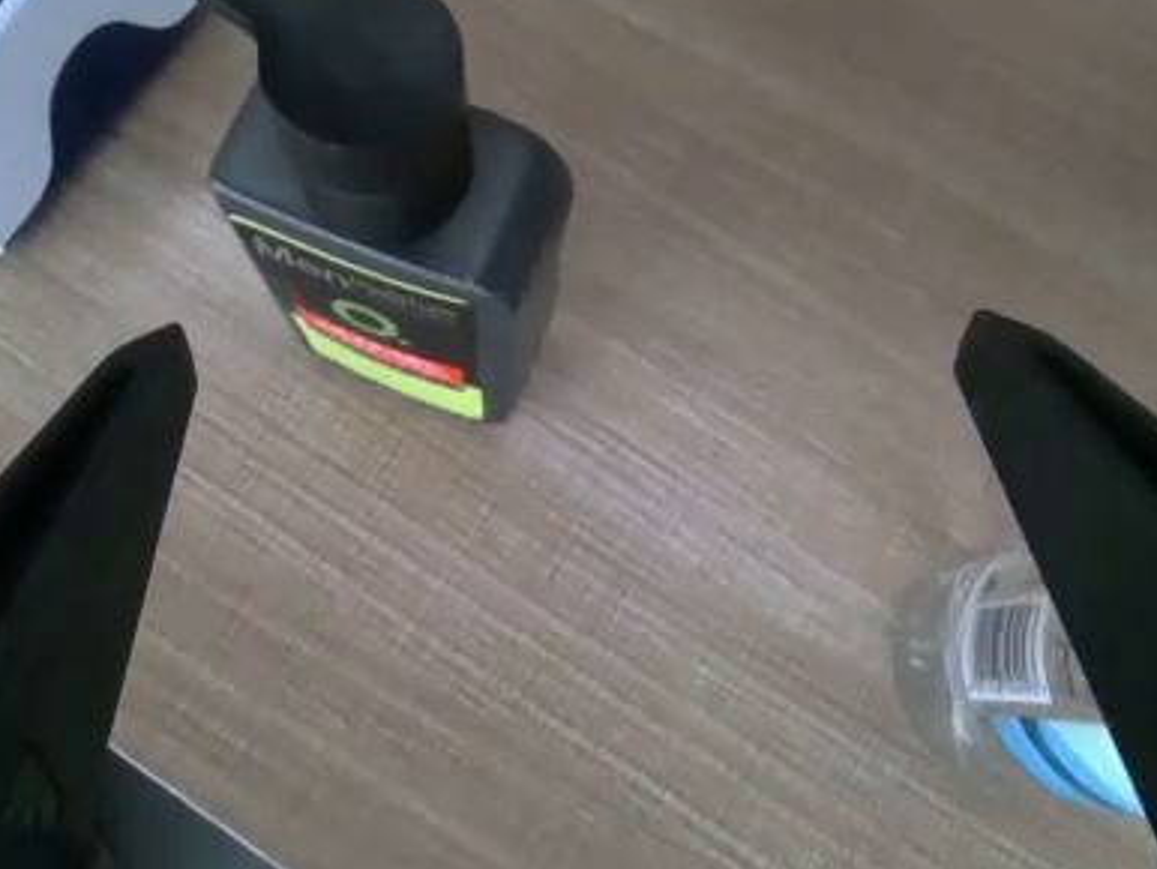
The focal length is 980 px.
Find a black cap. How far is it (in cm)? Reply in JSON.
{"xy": [355, 31], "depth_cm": 15.2}
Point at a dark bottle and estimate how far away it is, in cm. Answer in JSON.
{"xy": [394, 196], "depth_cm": 16.4}
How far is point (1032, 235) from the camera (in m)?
0.292
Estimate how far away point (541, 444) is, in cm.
27.4
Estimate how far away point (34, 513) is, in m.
0.089
